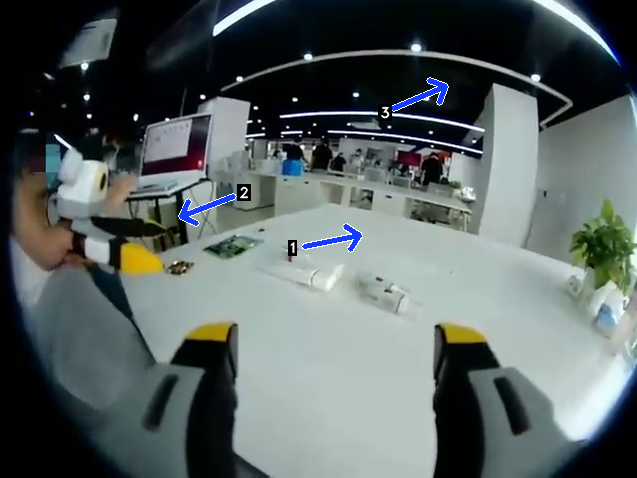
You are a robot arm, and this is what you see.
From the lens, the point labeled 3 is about 8 ft away.
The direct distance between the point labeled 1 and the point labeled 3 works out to 12 ft.
